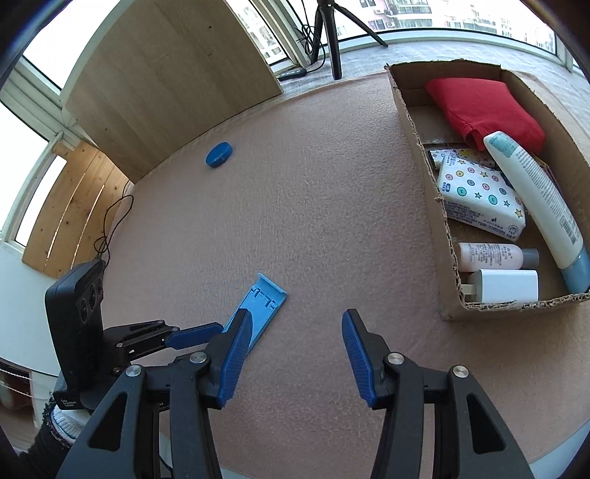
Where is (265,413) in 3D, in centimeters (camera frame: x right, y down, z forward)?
(-2.6, 13.5, 15.9)

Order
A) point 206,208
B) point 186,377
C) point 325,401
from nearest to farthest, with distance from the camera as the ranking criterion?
point 186,377, point 325,401, point 206,208

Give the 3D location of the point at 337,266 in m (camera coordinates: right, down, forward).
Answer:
(0.034, 0.009, 0.184)

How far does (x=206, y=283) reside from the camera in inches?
9.60

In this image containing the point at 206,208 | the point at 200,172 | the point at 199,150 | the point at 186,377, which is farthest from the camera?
the point at 199,150

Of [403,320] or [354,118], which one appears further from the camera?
[354,118]

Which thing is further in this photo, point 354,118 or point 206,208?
point 206,208

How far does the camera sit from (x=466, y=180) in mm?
122

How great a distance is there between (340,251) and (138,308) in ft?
1.074

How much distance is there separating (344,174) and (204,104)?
371mm

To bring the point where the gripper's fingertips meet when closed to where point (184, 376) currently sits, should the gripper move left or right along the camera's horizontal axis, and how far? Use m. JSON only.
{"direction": "left", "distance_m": 0.039}

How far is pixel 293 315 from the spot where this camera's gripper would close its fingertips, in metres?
0.057

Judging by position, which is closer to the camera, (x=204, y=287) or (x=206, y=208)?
(x=204, y=287)

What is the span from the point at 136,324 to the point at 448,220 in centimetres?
30.6

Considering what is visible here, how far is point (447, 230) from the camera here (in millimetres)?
94

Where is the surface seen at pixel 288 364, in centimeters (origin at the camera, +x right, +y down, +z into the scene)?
(-0.6, 8.8, 17.0)

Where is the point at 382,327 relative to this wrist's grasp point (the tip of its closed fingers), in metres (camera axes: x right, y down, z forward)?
(0.061, 0.015, 0.021)

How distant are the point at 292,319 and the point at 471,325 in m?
0.142

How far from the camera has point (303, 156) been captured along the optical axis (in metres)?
0.251

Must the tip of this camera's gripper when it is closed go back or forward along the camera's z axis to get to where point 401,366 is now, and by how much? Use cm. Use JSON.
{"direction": "back", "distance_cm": 5.9}

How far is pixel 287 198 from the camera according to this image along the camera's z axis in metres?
0.236

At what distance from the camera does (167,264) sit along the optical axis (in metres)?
0.297

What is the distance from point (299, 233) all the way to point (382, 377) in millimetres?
159

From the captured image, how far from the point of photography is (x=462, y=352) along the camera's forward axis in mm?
116

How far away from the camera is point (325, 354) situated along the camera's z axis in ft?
0.527

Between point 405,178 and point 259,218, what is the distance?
0.156 metres

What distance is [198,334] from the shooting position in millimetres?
191
